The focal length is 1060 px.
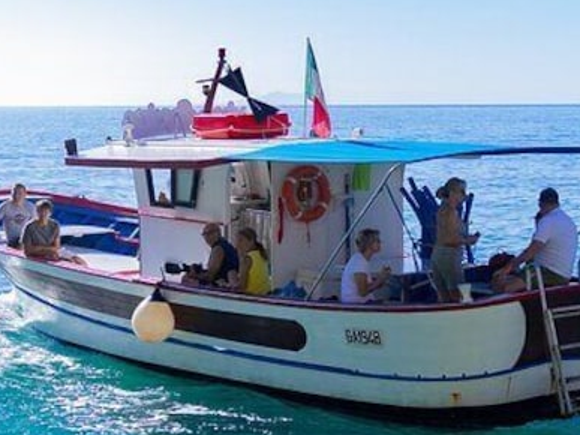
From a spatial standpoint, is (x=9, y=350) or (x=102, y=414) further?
(x=9, y=350)

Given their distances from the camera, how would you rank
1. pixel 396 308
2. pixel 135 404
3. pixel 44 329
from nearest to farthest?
pixel 396 308, pixel 135 404, pixel 44 329

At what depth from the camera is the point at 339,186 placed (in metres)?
13.2

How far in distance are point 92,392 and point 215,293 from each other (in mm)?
2497

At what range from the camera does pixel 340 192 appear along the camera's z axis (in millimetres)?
13221

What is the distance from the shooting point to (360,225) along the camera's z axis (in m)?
13.3

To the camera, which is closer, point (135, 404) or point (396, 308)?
point (396, 308)

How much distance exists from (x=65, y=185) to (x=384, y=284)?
3741 cm

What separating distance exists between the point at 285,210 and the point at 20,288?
5310 mm

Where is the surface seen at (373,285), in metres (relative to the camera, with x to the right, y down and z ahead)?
(0.94, 0.76, 11.88)

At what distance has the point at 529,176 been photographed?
50412 mm

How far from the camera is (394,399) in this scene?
11654mm

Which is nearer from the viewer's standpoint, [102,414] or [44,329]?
[102,414]

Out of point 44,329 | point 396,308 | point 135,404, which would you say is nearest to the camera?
point 396,308

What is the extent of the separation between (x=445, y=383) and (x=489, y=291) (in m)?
1.78

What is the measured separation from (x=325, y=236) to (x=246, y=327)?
1611 mm

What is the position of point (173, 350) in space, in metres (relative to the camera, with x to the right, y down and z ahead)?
(-1.49, 1.69, 13.54)

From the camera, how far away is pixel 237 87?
47.8ft

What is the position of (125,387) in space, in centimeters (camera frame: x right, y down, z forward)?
(-215, 222, 1389)

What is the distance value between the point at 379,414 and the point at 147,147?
189 inches

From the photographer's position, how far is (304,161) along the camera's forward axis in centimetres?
1149

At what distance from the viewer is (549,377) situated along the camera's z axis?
11.3 meters

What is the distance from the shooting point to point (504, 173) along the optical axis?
169 ft
